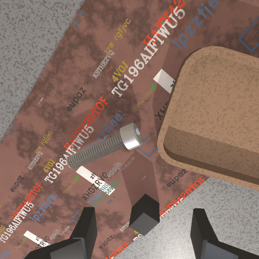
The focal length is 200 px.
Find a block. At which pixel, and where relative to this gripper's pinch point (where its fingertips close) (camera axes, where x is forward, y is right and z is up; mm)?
(144, 214), offset (128, 11, -51)

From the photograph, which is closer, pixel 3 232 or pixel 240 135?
pixel 240 135

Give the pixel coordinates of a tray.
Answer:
(241, 122)

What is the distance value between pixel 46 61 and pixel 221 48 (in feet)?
0.664

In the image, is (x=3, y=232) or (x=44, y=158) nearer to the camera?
(x=44, y=158)

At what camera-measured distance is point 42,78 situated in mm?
255

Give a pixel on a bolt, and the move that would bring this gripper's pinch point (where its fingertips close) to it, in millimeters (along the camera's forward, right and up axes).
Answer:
[108,146], offset (117, -36, 42)

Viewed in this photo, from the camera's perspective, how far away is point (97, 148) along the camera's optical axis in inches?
10.02

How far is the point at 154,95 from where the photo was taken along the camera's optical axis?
0.799 feet

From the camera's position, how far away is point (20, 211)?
34.2 centimetres

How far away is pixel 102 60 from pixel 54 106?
0.089 m

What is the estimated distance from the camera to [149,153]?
0.894ft

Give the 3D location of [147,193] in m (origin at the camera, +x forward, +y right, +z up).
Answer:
(0.296, 0.028, -0.096)

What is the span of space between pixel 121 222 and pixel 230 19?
31.8cm

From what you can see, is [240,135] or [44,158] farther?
[44,158]

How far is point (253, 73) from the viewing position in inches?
8.50

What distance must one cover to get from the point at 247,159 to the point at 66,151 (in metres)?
0.249

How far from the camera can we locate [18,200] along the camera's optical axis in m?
0.334

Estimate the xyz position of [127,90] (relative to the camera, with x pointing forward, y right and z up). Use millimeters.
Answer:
(246, -2, 49)

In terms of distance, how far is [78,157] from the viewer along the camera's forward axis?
0.264 meters
